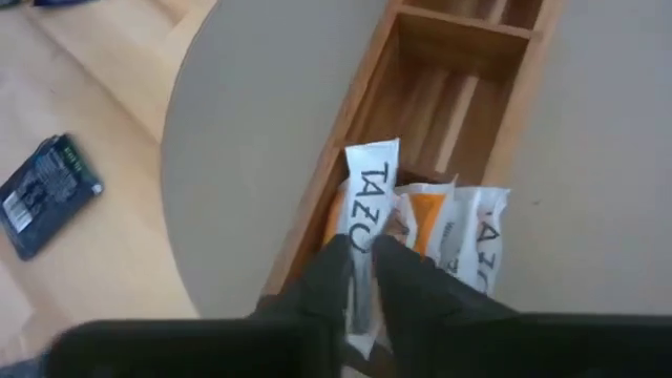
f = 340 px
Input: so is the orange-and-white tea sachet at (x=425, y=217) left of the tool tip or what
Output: No
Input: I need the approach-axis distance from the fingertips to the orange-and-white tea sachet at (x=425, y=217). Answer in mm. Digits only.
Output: 13
